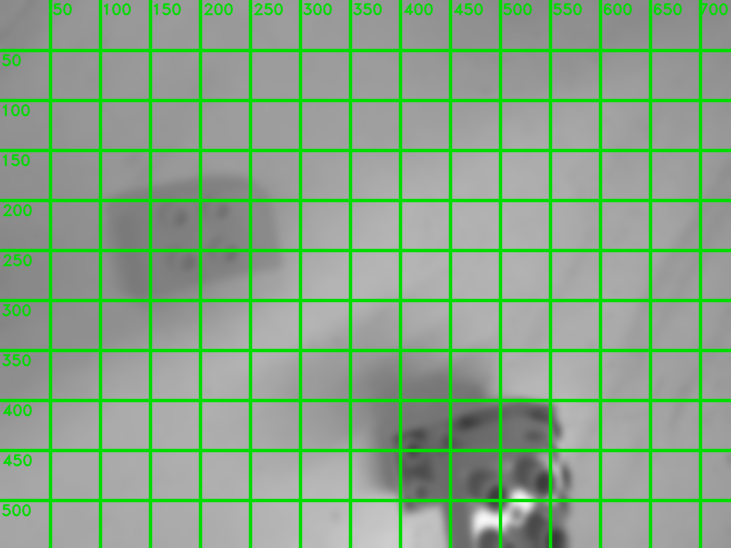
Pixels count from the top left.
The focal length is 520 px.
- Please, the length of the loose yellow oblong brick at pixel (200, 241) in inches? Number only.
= 2.3
